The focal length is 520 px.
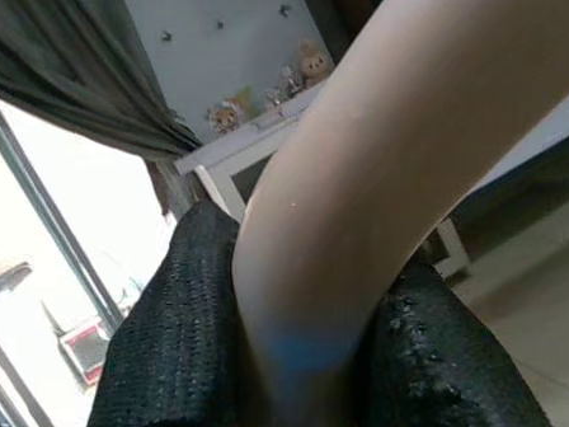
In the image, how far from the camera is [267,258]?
0.066 m

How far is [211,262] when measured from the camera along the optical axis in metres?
0.069

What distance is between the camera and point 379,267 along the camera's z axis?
65mm

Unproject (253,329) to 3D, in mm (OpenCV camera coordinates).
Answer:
(-4, 15, 68)

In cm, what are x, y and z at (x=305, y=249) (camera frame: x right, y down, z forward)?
(0.2, 0.4, 6.4)

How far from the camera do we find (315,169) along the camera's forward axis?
63 millimetres

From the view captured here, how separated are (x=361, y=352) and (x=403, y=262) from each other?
0.013 meters

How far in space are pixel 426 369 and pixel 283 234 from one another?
0.88 inches

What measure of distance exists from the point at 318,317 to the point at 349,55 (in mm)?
35

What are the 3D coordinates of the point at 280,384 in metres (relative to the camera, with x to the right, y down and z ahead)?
(-0.001, 0.023, 0.070)

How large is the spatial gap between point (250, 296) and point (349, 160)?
0.022 m

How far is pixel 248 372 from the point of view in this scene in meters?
0.069

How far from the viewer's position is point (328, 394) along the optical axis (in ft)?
0.234

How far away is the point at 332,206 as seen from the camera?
0.063 metres

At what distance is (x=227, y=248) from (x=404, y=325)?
0.026m

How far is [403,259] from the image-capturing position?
0.066m

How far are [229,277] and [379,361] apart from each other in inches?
0.84

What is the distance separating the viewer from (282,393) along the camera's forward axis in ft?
0.230
